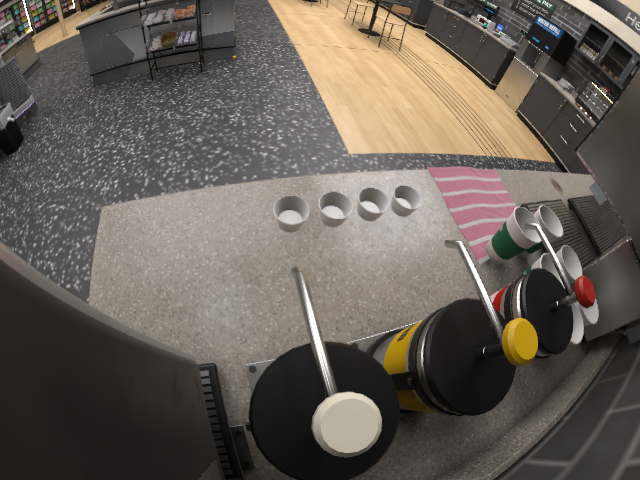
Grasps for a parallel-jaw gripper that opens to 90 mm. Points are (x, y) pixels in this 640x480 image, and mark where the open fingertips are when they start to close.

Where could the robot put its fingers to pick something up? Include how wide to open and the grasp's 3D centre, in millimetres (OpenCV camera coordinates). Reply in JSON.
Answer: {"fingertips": [[287, 218], [289, 243]], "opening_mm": 57, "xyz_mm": [-60, -18, 519]}

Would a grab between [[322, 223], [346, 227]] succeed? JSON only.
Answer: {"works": false, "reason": "finger_hits_object"}

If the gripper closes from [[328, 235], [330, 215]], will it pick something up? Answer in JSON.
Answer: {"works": true}

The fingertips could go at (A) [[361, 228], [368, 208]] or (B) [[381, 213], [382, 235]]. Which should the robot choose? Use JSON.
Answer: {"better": "A", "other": "blocked"}

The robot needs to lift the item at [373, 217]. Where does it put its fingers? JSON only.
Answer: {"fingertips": [[369, 230], [372, 209]]}

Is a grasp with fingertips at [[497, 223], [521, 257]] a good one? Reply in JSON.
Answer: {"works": false, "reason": "slips"}

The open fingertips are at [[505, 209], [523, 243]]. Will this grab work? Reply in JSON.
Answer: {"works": false, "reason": "misses"}

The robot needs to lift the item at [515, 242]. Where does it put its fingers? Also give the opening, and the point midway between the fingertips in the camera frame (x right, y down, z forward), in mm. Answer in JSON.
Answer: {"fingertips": [[502, 221], [528, 252]], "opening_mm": 90, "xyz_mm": [421, -6, 486]}

